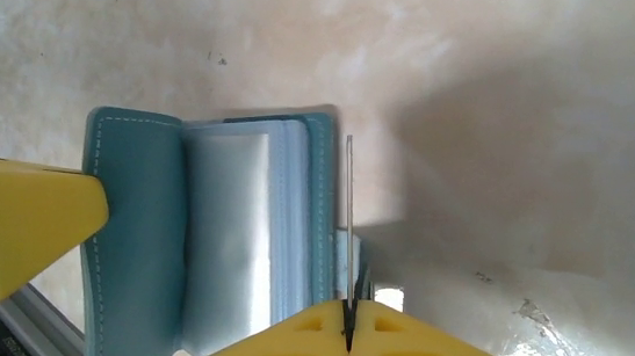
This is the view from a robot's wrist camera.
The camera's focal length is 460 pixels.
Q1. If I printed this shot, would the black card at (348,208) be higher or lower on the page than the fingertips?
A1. The black card at (348,208) is higher in the shot.

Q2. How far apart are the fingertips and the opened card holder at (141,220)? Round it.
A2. The fingertips are 10cm from the opened card holder at (141,220).

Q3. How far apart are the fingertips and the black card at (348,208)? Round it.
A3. The fingertips are 6cm from the black card at (348,208).

